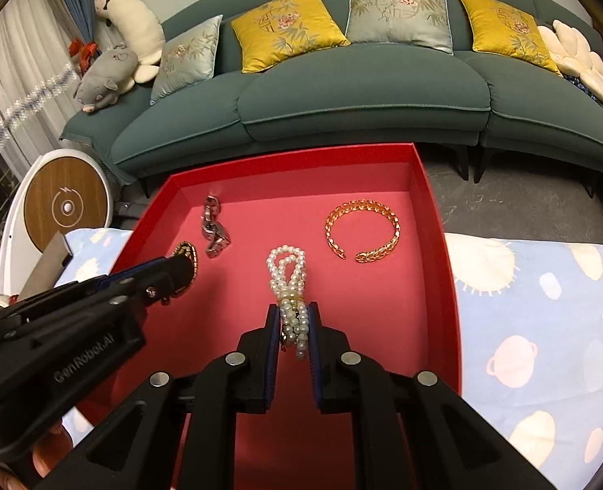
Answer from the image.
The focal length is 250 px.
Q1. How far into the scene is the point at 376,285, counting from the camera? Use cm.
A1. 15.9 centimetres

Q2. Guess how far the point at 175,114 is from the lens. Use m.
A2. 0.694 metres

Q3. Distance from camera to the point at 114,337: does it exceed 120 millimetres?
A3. no

